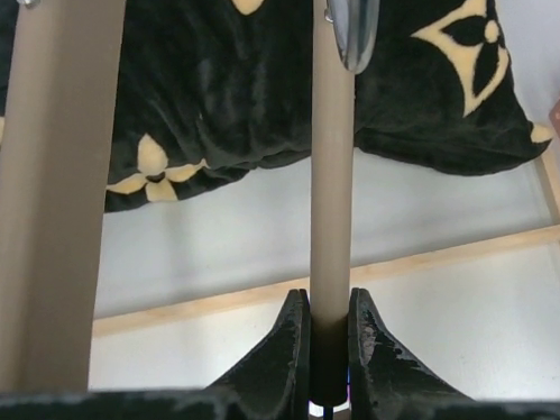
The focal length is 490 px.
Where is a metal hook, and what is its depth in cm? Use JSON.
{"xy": [354, 8], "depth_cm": 10.0}
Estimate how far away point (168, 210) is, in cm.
60.1
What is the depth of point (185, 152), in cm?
51.3
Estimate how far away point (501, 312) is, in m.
0.565
